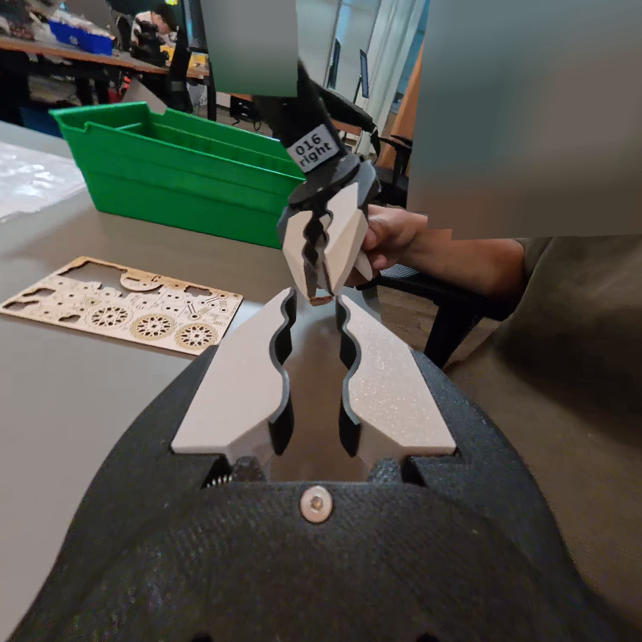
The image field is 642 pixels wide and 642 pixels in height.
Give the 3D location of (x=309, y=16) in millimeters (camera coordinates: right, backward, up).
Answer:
(-203, -4887, 5518)

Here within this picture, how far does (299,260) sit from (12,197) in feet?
1.305

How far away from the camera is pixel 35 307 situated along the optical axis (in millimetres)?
217

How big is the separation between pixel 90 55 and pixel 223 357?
110.96 inches

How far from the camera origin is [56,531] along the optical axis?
0.426 ft

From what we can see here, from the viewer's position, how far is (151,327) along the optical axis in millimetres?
232

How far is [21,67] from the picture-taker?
146.5 centimetres

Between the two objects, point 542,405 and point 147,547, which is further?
point 542,405

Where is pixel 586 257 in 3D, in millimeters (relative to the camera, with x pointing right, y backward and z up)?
(205, -208, 49)

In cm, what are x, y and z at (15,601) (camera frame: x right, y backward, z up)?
(-12.7, -11.2, -11.7)

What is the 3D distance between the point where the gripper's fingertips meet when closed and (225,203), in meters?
0.264

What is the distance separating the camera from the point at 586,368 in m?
0.181

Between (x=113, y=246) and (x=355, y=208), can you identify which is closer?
(x=355, y=208)

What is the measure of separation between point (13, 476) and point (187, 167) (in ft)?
1.017

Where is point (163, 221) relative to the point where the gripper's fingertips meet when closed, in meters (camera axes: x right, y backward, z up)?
(-0.210, -0.206, 0.119)

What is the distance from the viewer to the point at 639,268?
17.4cm

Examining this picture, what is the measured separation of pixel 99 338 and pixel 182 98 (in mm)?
3570

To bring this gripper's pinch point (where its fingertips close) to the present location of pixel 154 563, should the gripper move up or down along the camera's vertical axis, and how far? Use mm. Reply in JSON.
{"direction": "down", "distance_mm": 53}

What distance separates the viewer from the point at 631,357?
15.8cm

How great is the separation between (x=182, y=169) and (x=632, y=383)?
431mm

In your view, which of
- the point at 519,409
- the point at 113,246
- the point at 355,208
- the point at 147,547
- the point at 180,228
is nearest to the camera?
the point at 147,547

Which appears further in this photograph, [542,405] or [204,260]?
[204,260]

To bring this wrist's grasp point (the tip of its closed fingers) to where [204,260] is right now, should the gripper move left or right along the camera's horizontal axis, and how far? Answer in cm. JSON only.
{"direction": "left", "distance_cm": 14.1}

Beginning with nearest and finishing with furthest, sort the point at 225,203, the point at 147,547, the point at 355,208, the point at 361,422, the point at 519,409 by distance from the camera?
the point at 147,547
the point at 361,422
the point at 355,208
the point at 519,409
the point at 225,203

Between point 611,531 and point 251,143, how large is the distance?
0.587 metres

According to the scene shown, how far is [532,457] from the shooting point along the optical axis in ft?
0.588

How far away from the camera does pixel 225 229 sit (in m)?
0.370
